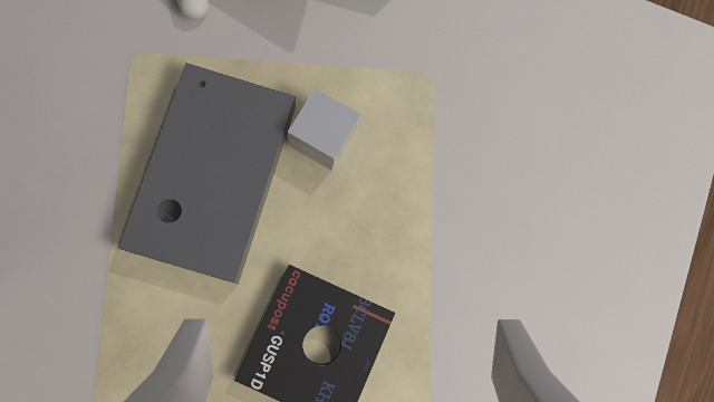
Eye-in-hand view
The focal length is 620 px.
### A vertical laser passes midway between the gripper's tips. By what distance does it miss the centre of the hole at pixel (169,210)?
Around 14 centimeters.

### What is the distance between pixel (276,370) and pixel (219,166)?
Around 16 centimeters.

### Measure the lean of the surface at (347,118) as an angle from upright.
Around 90°.

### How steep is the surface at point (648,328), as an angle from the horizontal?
Around 0°.

